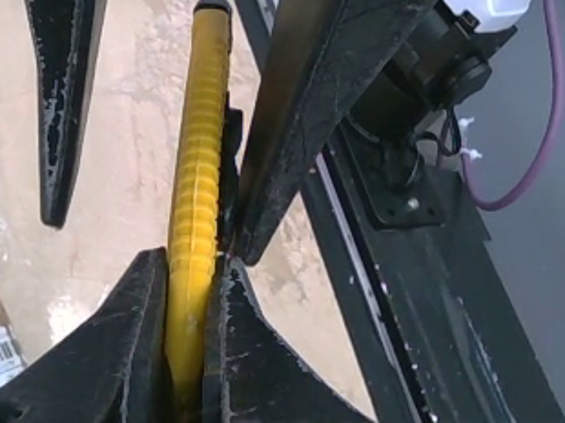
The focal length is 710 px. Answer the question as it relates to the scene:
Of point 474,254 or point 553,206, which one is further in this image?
point 553,206

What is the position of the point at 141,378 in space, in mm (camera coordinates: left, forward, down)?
(19, 94, 22)

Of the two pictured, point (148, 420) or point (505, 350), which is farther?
point (505, 350)

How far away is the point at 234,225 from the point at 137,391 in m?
0.07

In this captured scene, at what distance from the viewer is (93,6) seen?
120 mm

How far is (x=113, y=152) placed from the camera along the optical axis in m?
0.46

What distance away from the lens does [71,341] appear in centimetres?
9.6

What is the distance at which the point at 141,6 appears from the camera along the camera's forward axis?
54.8cm

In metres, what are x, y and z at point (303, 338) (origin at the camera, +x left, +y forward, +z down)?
(-0.003, 0.099, 0.017)

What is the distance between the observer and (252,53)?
0.58 m

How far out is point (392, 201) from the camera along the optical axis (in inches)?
21.56

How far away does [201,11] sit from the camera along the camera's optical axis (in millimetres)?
182

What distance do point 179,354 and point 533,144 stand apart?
0.64 m

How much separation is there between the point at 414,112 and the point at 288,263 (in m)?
0.16

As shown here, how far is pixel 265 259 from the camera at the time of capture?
472 mm

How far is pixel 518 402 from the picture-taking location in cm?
50.7

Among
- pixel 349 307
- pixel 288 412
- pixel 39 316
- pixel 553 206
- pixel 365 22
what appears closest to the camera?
pixel 288 412

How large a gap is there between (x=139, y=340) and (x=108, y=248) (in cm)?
33.3

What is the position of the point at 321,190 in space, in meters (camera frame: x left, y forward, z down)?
(-0.029, 0.542, -0.016)

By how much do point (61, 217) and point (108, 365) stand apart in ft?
0.21

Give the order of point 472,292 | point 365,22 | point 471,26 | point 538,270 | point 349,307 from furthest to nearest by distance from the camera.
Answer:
1. point 538,270
2. point 472,292
3. point 349,307
4. point 471,26
5. point 365,22

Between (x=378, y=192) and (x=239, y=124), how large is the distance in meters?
0.39

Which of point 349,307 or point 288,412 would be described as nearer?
point 288,412
